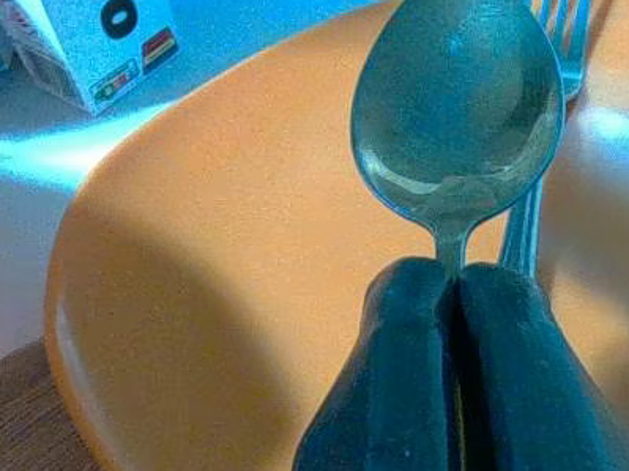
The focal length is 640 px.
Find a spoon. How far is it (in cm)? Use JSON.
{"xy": [459, 92], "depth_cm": 12.9}
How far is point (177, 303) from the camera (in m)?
0.154
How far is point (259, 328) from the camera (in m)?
0.154
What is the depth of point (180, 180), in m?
0.175
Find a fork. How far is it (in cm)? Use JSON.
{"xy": [519, 254], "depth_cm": 16.3}
